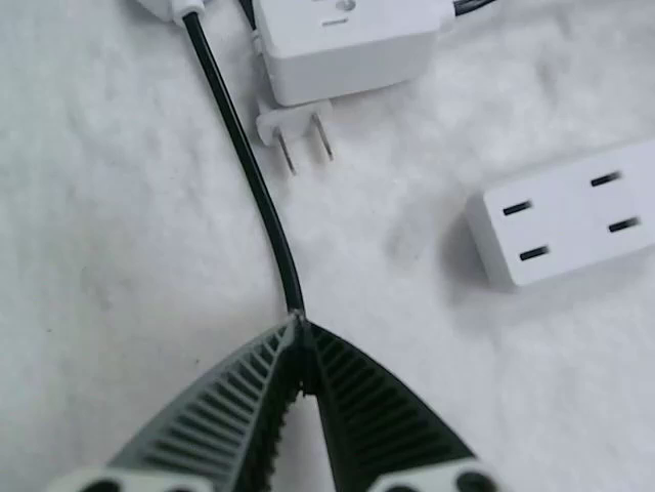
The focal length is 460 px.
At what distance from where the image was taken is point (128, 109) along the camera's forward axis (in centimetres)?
16.9

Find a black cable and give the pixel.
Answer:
[250, 168]

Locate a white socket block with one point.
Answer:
(349, 46)

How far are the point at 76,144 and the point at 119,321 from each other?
69 millimetres

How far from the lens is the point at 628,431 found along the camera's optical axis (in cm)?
11.9

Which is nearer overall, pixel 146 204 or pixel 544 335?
pixel 544 335

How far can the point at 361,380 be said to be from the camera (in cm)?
10.5

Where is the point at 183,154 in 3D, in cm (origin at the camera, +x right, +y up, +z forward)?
(-5.1, 3.2, 16.1)

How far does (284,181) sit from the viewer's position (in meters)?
0.151

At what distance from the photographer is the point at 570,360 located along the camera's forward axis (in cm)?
12.5

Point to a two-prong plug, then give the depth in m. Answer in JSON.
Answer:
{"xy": [294, 121], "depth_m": 0.148}

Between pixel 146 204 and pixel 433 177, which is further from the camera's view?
pixel 146 204

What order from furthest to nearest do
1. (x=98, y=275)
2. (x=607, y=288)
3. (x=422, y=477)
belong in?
(x=98, y=275)
(x=607, y=288)
(x=422, y=477)

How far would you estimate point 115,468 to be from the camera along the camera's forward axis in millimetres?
77

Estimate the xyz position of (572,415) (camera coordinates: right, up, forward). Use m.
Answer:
(0.064, -0.045, 0.123)

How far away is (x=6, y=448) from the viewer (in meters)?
0.159

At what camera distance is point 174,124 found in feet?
0.538

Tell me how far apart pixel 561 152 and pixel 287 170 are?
0.271 ft

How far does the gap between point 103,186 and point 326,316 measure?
9.4cm
